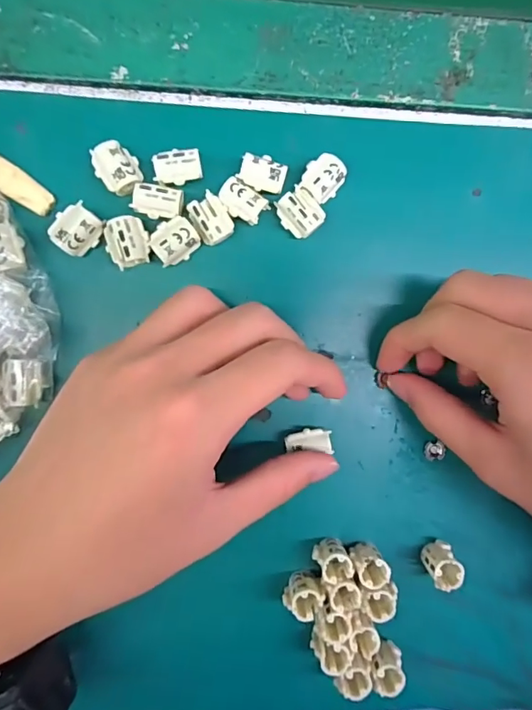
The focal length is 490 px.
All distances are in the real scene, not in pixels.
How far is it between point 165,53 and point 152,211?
0.267 ft

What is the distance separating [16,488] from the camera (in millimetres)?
200

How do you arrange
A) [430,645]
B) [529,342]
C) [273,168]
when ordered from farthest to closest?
[430,645] → [273,168] → [529,342]

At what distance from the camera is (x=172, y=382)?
0.598 ft

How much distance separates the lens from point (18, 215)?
237 mm

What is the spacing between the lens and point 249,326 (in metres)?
0.204

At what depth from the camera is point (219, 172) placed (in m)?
0.243

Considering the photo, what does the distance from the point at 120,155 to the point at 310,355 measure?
0.427ft

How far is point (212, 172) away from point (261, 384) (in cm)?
11.7

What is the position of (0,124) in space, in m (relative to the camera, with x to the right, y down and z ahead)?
(-0.128, -0.112, 0.240)

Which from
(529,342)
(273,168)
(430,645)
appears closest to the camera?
(529,342)

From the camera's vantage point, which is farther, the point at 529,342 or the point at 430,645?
the point at 430,645

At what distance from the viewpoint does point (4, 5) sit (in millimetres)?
236

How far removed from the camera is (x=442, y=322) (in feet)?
0.654

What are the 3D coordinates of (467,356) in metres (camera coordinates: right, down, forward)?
(0.079, 0.000, 0.189)

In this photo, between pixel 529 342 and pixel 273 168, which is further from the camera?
pixel 273 168

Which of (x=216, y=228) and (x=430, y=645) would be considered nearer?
(x=216, y=228)

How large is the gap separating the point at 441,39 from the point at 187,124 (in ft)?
0.455

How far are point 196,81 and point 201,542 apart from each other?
21.3 cm

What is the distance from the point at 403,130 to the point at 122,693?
0.304 metres

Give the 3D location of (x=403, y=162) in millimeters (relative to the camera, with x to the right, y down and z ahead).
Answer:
(73, -102, 252)

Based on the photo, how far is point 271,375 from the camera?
0.194 metres

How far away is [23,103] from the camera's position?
0.241 m
